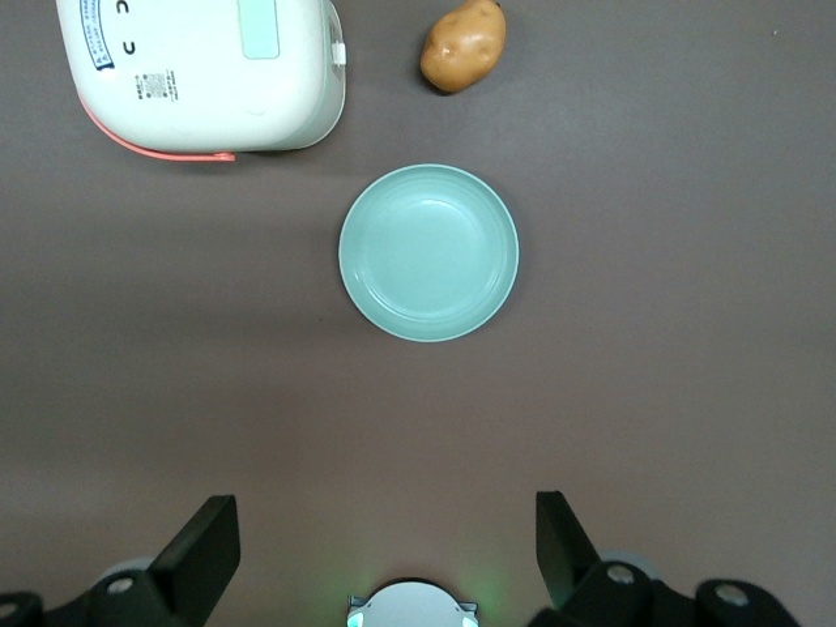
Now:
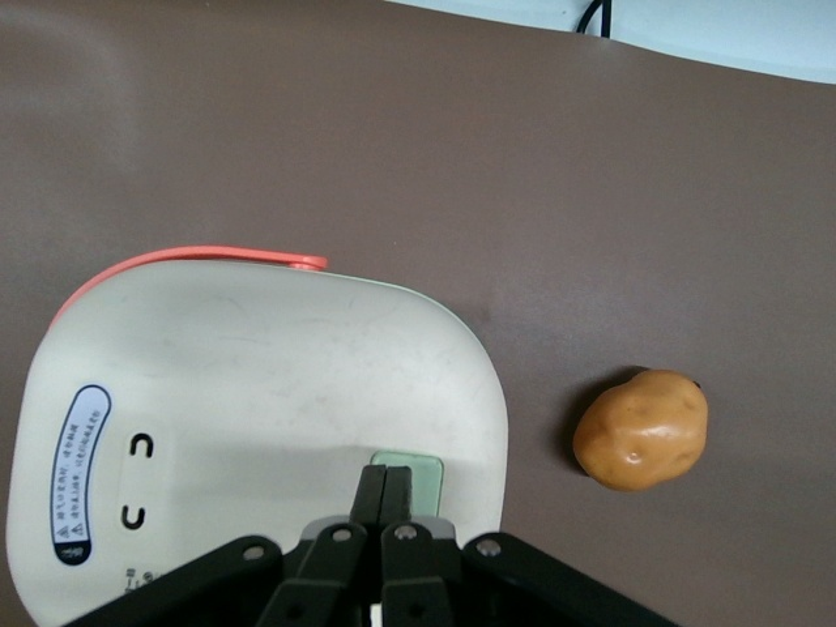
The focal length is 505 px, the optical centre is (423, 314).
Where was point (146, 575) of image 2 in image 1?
[144, 76]
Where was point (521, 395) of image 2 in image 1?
[387, 42]
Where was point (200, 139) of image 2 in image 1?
out of view
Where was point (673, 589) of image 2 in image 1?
[506, 166]
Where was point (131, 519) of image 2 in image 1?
[128, 48]
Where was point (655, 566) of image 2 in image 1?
[492, 152]
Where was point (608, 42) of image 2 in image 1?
out of view
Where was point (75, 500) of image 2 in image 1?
[98, 42]
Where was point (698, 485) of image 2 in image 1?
[517, 91]
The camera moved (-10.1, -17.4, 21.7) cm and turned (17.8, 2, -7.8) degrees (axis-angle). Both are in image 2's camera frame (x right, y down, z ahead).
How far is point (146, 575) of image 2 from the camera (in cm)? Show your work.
Same point in image 1: (144, 76)
Lens distortion: small
Without the rotation = (144, 76) rotated by (-17.8, -2, 7.8) degrees = (172, 213)
Shift in y = 213 - 575 = -362 px
Pixels from centre = 213 - 314 = -101 px
Depth = (focal length · move down - pixels from centre · move ahead) / shift = (505 · (-17.4) - (-101) · 21.7) / (-362) = (-8787 - (-2191.7)) / (-362) = -6595.3 / (-362) = 18.2 cm
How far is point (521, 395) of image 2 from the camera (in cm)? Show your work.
Same point in image 1: (387, 42)
Lens distortion: small
Without the rotation = (387, 42) rotated by (-17.8, -2, 7.8) degrees = (397, 216)
Shift in y = 216 - 395 = -179 px
Pixels from centre = 216 - 314 = -98 px
Depth = (focal length · move down - pixels from centre · move ahead) / shift = (505 · (-17.4) - (-98) · 21.7) / (-179) = (-8787 - (-2126.6)) / (-179) = -6660.4 / (-179) = 37.2 cm
